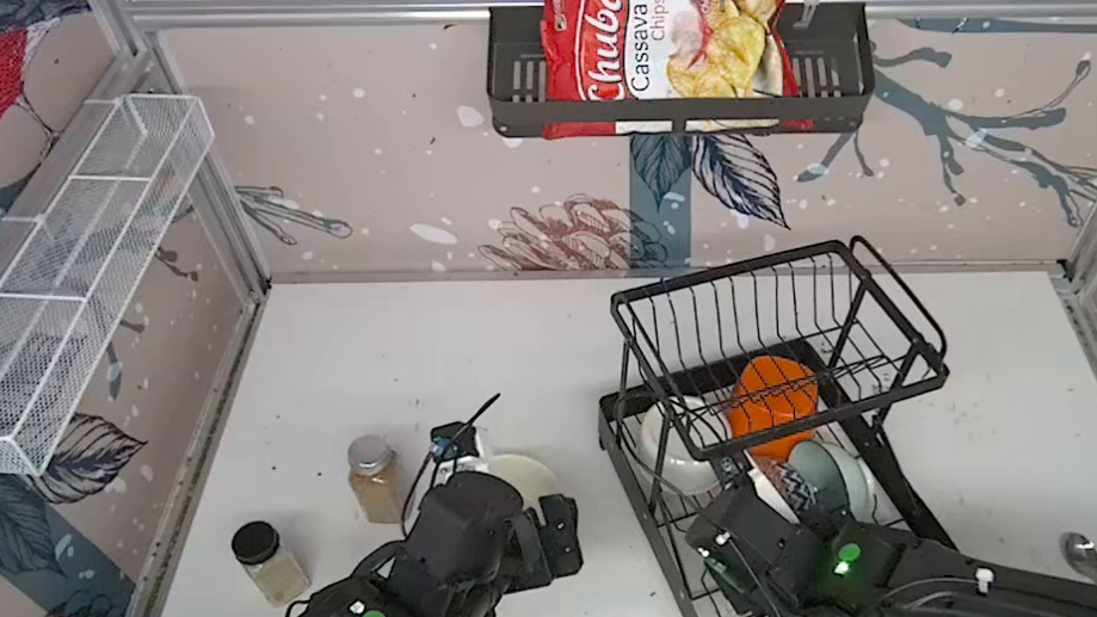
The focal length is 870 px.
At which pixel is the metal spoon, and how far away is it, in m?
(1082, 551), 0.945 m
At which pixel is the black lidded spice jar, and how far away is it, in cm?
(254, 541), 86.5 cm
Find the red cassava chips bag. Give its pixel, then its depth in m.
(610, 26), 0.878 m
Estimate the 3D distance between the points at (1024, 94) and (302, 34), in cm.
86.9
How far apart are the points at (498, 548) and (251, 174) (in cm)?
75.5
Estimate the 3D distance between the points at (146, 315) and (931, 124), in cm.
99.1
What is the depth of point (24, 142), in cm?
85.3
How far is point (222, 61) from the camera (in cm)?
102.4
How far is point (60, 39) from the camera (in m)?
0.865
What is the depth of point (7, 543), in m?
0.794
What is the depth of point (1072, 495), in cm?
101.8
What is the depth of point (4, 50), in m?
0.801
